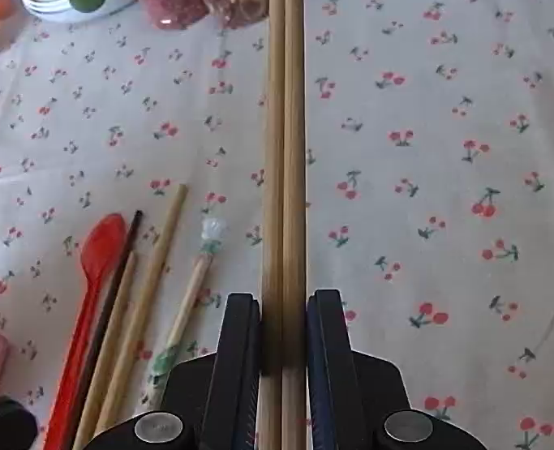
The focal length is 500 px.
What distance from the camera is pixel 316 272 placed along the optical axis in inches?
12.02

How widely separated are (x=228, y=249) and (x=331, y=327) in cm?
22.7

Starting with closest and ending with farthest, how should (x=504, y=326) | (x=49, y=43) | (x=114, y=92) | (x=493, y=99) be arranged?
1. (x=504, y=326)
2. (x=493, y=99)
3. (x=114, y=92)
4. (x=49, y=43)

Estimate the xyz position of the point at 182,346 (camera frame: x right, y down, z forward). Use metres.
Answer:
(-0.049, 0.064, 0.308)

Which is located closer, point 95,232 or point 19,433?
point 19,433

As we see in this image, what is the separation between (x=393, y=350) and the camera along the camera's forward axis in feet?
0.887

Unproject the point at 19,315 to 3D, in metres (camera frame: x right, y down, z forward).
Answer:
(-0.163, 0.061, 0.354)

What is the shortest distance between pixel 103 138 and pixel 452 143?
0.240 metres

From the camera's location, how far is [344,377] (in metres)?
0.094

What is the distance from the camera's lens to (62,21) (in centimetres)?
49.4

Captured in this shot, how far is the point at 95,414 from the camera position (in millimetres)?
297

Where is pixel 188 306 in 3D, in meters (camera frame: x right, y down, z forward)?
(-0.047, 0.045, 0.319)

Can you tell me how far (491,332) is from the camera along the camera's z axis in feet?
0.847

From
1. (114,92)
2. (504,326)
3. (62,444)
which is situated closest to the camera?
(504,326)

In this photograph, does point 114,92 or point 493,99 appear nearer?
point 493,99

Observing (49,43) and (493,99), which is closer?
(493,99)

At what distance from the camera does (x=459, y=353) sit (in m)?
0.258

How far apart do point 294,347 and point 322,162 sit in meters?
0.226

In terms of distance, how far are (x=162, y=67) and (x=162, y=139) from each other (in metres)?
0.073

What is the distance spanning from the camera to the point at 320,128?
0.356 m

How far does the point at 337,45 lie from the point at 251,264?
16.3 cm

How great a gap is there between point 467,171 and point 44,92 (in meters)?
0.345

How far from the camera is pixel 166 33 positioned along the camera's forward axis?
45.4 cm
